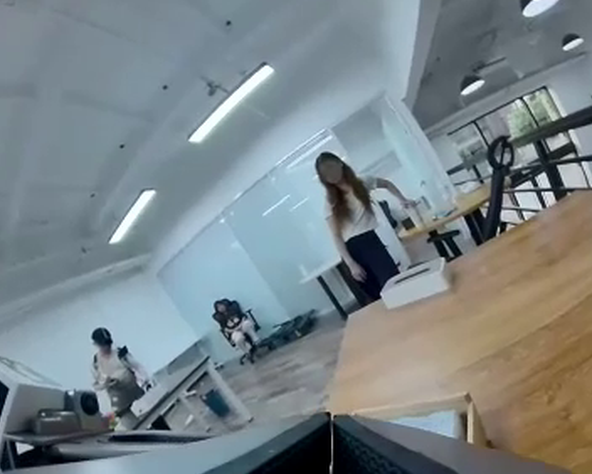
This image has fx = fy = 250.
<question>Distance from camera: which is greater, the spot at pixel <522, 94> or the spot at pixel <527, 247>?</question>
<answer>The spot at pixel <522, 94> is deeper.</answer>
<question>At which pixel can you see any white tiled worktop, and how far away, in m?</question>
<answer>This photo doesn't show any white tiled worktop.</answer>
<question>I want to know how far the container located at <471, 422> is from the camera. Answer in m.</question>
<answer>Its depth is about 0.17m.</answer>
